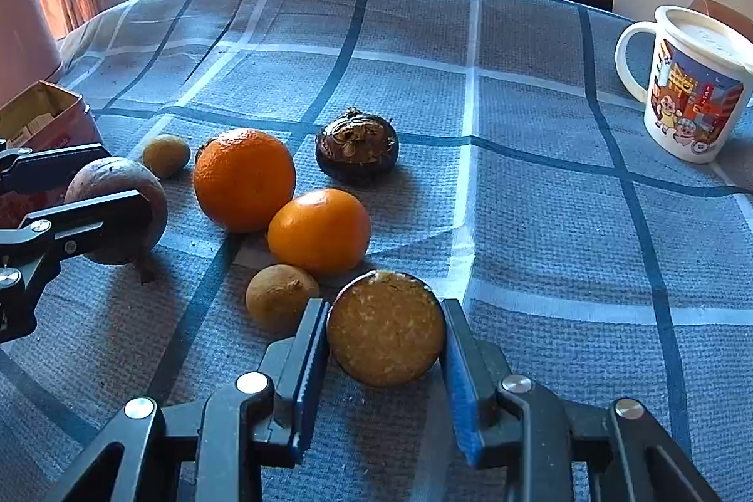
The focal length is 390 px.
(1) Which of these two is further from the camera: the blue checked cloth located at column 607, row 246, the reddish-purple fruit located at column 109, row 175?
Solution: blue checked cloth
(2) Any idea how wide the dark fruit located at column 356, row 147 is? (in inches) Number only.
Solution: 1.7
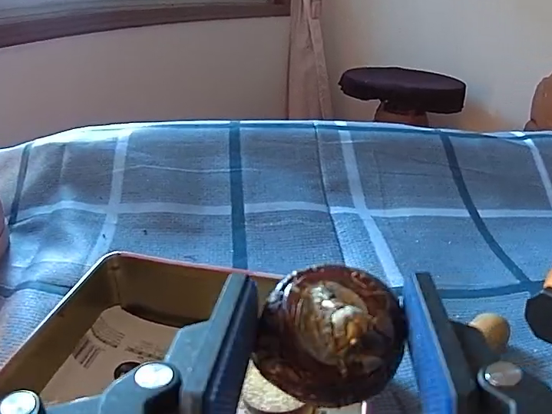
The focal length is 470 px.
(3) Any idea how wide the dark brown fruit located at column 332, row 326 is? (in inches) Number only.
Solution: 1.5
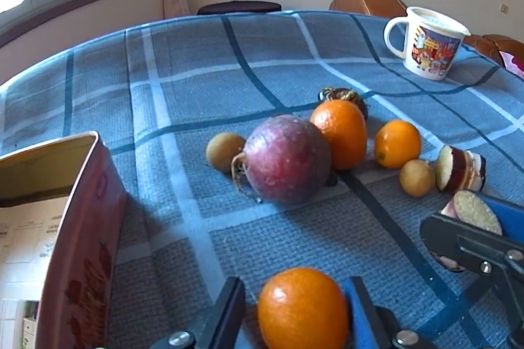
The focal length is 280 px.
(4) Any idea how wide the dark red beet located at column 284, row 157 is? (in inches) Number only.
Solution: 1.9
